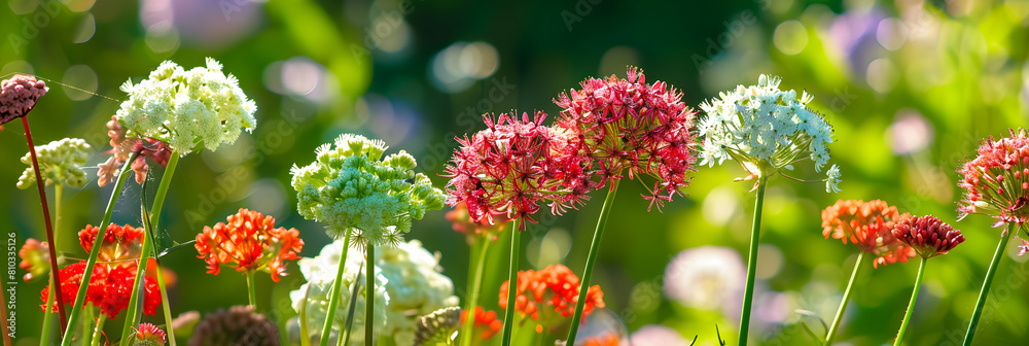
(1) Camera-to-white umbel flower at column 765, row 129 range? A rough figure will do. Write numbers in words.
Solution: Thirty-eight centimetres.
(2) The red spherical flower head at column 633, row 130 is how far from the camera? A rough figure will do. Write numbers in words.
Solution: Thirty-seven centimetres.
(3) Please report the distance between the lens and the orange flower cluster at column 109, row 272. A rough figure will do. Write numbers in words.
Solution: Forty-three centimetres.
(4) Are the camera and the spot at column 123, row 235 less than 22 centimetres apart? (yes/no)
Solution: No.
